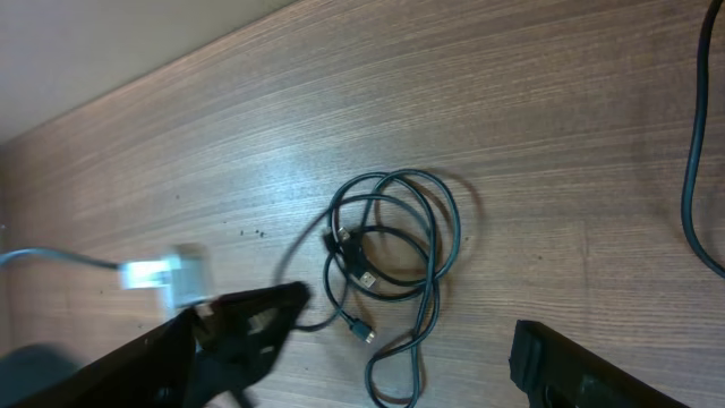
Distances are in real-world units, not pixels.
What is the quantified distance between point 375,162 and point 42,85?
1.839 feet

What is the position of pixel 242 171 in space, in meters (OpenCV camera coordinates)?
(-0.149, -0.040, 0.473)

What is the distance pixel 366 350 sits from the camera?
0.394 metres

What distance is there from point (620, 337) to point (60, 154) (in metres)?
0.894

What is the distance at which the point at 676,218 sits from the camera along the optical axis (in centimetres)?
27.1

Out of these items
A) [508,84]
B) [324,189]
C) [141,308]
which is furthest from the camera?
[141,308]

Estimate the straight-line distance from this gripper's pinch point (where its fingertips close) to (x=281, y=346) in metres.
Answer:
0.249

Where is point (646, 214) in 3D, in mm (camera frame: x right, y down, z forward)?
(221, 9, 279)

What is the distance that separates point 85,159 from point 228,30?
390 mm

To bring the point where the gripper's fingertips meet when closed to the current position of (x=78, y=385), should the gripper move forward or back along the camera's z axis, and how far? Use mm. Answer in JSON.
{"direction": "back", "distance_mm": 35}

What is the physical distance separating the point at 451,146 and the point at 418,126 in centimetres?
3.9

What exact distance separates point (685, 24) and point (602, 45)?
5.1cm

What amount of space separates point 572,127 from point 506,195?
7.6cm

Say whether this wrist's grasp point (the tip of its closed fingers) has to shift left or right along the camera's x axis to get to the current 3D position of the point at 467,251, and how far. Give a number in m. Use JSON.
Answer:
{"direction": "right", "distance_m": 0.101}

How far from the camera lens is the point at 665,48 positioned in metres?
0.272

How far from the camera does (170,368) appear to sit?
0.082 m

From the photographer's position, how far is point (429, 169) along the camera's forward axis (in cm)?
35.8

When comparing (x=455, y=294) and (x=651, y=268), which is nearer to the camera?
(x=651, y=268)

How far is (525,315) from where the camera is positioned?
0.320 m

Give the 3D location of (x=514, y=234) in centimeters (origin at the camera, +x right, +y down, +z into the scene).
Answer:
(13.7, 2.7, 32.3)

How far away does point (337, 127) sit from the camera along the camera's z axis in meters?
0.406

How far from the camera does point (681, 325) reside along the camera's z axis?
27.1cm

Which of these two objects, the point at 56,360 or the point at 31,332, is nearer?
the point at 56,360

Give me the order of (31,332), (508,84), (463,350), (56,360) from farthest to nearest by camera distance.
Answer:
(31,332), (463,350), (508,84), (56,360)

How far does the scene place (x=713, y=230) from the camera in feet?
0.858

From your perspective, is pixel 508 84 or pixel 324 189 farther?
pixel 324 189

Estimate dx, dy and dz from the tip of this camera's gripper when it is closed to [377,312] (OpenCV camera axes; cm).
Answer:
(2.0, 8.0, 29.2)
